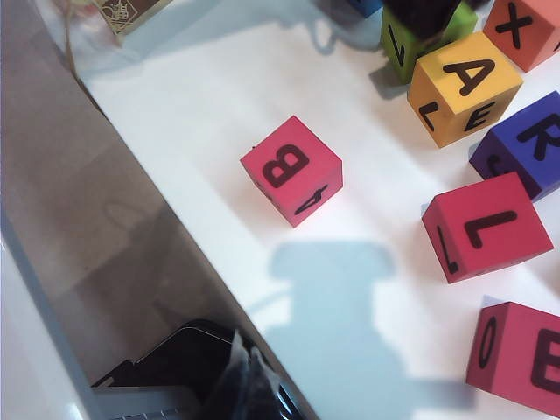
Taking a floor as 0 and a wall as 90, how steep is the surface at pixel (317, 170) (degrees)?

4°

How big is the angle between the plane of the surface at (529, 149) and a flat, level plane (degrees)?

0°

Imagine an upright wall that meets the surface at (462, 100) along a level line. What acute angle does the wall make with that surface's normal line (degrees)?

2°

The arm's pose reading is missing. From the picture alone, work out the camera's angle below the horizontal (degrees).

70°

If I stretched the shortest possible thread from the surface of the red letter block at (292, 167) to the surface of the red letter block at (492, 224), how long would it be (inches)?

2.4 inches

